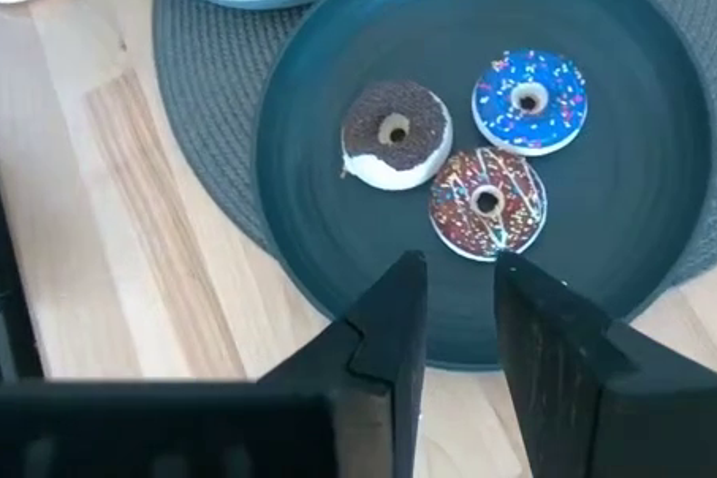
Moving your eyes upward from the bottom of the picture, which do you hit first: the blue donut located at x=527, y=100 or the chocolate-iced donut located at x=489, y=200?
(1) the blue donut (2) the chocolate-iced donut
(2)
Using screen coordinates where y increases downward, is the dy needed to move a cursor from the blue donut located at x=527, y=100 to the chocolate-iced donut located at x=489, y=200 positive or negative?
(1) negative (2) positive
(2)
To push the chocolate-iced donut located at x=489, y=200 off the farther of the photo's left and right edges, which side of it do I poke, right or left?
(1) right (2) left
(1)
